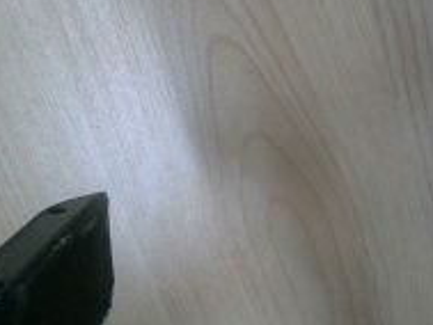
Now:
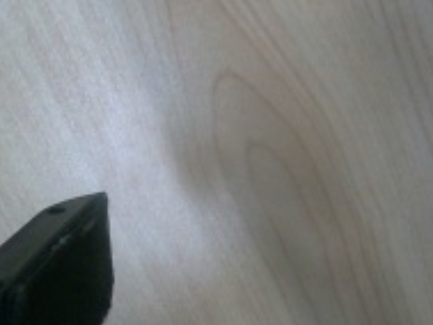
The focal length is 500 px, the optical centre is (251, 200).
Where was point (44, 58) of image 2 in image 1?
[69, 51]
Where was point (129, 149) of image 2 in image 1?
[144, 145]
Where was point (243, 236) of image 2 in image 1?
[248, 235]
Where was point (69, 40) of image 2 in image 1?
[94, 36]
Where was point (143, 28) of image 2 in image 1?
[166, 30]
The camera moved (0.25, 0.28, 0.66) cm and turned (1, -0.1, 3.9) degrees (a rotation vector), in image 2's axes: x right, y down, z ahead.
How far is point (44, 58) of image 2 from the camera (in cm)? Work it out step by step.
Same point in image 1: (69, 51)
Lens distortion: small
Corrected for the turn = (69, 51) rotated by (-1, 0.1, -3.9) degrees = (61, 73)
Disparity in x = 61 - 44 = 17 px
Pixels from centre = 61 - 251 = -190 px
Depth = (focal length · move right - pixels from centre · move ahead) / disparity = (500 · 0.25 - (-190) · 0.66) / 17 = (125 - (-125.4)) / 17 = 250.4 / 17 = 14.7 cm
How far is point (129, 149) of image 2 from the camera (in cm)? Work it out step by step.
Same point in image 1: (144, 145)
Lens distortion: small
Corrected for the turn = (144, 145) rotated by (-1, 0.1, -3.9) degrees = (142, 161)
Disparity in x = 142 - 129 = 13 px
Pixels from centre = 142 - 251 = -109 px
Depth = (focal length · move right - pixels from centre · move ahead) / disparity = (500 · 0.25 - (-109) · 0.66) / 13 = (125 - (-71.94)) / 13 = 196.94 / 13 = 15.1 cm
